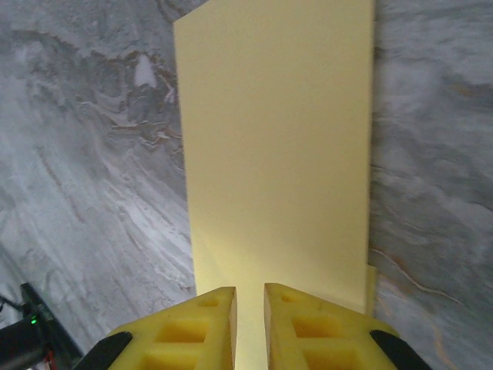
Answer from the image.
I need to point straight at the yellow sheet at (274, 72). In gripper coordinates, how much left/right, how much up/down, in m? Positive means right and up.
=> (0.009, 0.062)
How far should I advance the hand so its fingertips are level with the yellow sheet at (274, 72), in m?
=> 0.052
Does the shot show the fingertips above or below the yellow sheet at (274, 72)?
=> Below
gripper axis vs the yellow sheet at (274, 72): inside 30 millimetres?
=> No
